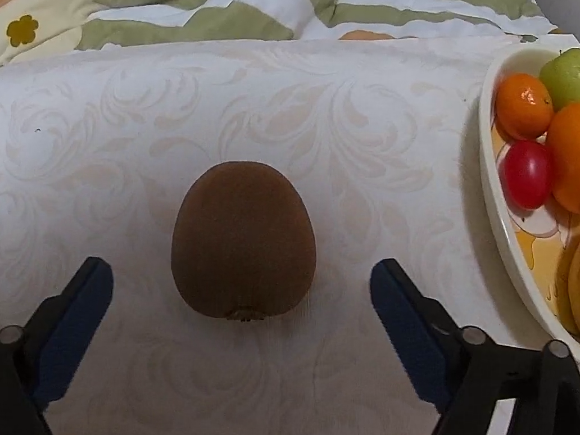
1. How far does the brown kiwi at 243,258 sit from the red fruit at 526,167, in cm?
14.1 centimeters
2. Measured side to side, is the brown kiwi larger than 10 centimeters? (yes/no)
No
